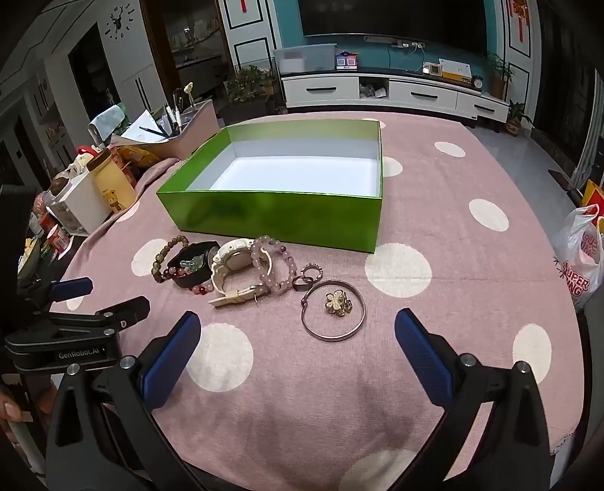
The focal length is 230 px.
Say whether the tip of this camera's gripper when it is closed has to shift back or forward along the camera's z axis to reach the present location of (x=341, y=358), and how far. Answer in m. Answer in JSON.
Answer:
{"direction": "forward", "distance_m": 0.047}

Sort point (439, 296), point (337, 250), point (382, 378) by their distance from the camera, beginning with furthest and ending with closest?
point (337, 250)
point (439, 296)
point (382, 378)

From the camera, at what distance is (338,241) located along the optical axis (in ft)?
0.80

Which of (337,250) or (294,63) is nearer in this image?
(337,250)

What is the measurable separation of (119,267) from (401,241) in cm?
40.4

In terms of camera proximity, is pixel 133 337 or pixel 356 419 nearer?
pixel 356 419

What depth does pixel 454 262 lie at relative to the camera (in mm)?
216

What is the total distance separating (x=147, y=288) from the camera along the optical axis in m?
0.25

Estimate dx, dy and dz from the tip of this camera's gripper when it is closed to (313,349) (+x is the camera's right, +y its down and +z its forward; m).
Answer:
(0.011, 0.053, 0.057)

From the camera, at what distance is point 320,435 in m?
0.14

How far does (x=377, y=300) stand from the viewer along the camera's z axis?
0.677 feet

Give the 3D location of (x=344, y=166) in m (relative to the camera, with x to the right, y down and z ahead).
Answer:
(0.073, -0.127, 0.356)

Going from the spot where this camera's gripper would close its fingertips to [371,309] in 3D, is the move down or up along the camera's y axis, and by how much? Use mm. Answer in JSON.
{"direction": "down", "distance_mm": 23}

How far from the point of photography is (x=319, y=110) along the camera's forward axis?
169.9 cm

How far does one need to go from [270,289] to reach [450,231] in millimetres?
226

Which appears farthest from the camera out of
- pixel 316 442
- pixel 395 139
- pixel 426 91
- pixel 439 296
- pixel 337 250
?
pixel 426 91

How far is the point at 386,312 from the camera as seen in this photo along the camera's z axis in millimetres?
196

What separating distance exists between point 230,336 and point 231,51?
7.742ft

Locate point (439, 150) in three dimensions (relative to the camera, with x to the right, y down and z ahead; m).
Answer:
(0.282, -0.190, 0.374)

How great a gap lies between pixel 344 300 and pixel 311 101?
6.117 ft

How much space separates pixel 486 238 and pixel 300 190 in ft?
0.88

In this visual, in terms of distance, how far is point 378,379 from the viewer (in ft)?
0.52

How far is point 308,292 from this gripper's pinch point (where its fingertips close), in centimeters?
9.2

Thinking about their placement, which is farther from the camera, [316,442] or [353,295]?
[353,295]

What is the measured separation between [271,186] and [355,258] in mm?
177

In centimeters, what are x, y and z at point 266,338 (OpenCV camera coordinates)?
(-2.9, 8.5, 19.8)

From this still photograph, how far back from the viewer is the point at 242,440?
0.14 m
